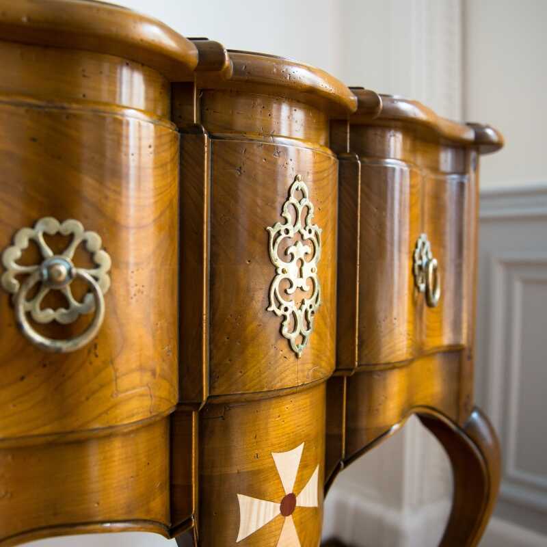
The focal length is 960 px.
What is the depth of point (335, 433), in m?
0.79
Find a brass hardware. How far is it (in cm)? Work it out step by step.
Position in the image: (296, 267)
Edges: (296, 353), (297, 175)
Span in pixels = sqrt((297 - 296)^2 + (353 - 175)^2) = 178 px
True span ≈ 12.3 cm
Distance from the camera = focal length * true span / span in pixels = 960 * 12.3 / 178 = 66.3 cm
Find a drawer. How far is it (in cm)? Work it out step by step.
Position in the image: (388, 261)
Edges: (386, 362), (388, 163)
Span in pixels = sqrt((388 - 386)^2 + (362 - 163)^2) = 199 px
True span ≈ 16.0 cm
Distance from the camera = focal length * true span / span in pixels = 960 * 16.0 / 199 = 77.2 cm
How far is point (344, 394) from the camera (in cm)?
78.3
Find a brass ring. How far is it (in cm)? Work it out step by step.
Position in the image: (51, 341)
Edges: (16, 318), (104, 316)
Span in pixels = sqrt((104 - 16)^2 + (318 - 316)^2) = 88 px
True span ≈ 5.1 cm
Distance from the camera = focal length * true span / span in pixels = 960 * 5.1 / 88 = 55.6 cm
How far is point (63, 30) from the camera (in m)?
0.54
